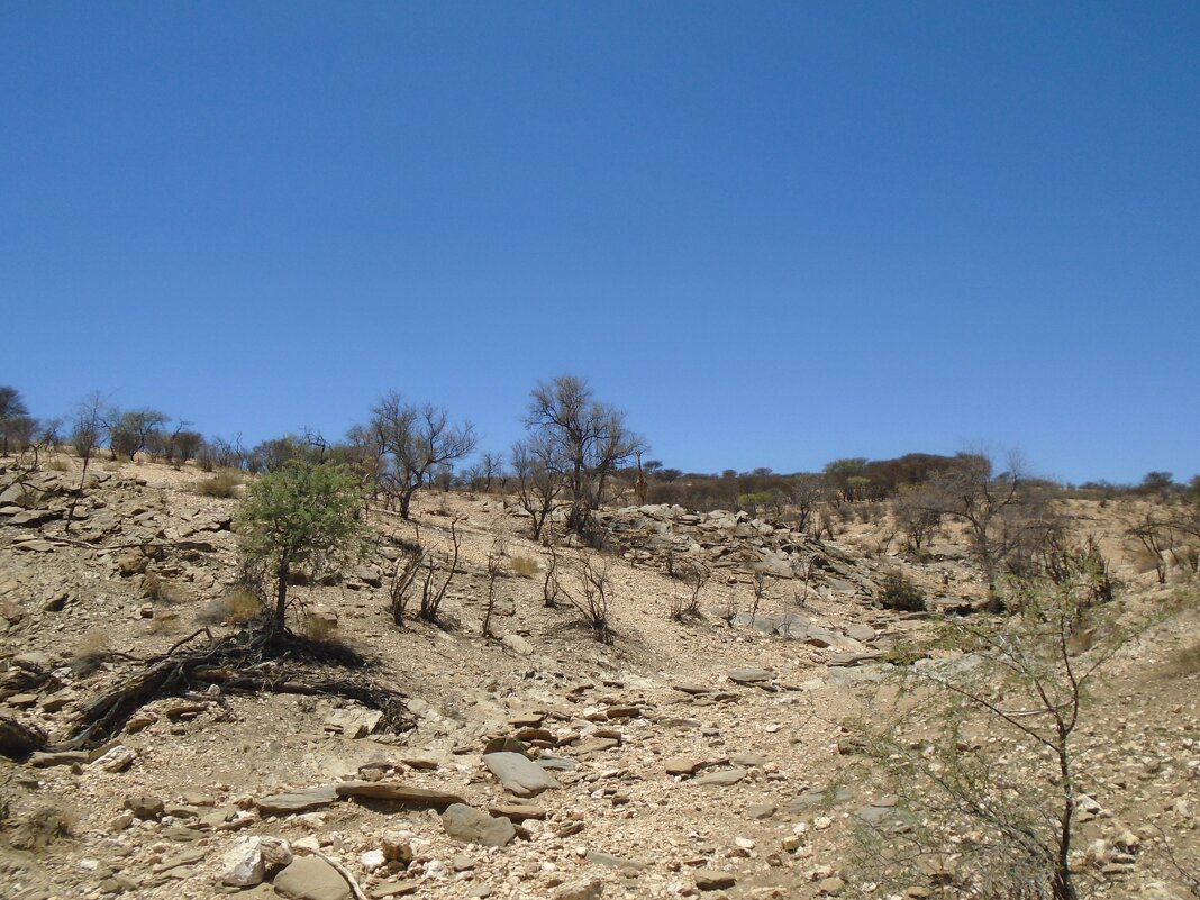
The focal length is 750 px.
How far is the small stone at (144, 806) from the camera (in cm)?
673.4
